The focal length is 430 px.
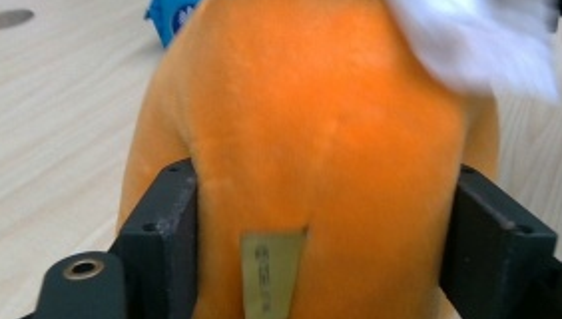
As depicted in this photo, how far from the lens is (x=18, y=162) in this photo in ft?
0.799

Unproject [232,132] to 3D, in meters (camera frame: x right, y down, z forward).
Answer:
(-0.009, -0.005, 0.082)

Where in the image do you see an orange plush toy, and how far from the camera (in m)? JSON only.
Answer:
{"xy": [323, 140], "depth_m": 0.090}

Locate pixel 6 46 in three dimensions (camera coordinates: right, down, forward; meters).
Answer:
(-0.231, -0.095, 0.361)

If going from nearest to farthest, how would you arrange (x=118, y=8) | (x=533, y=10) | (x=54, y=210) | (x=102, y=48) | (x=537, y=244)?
1. (x=537, y=244)
2. (x=533, y=10)
3. (x=54, y=210)
4. (x=102, y=48)
5. (x=118, y=8)

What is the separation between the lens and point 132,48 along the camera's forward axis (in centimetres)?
34.9

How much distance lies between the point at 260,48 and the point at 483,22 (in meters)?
0.050

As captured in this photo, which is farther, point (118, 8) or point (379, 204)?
point (118, 8)

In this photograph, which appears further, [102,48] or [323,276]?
[102,48]

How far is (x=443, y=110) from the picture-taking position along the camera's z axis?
0.080m

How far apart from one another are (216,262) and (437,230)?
0.043 m

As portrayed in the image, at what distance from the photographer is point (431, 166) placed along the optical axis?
0.079 m

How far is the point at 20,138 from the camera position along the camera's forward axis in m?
0.261

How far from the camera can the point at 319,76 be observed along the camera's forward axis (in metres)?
0.094

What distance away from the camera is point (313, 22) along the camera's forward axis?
98mm

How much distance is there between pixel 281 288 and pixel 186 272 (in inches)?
0.69

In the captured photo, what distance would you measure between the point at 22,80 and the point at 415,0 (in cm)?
31.9

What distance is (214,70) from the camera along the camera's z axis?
0.287 feet
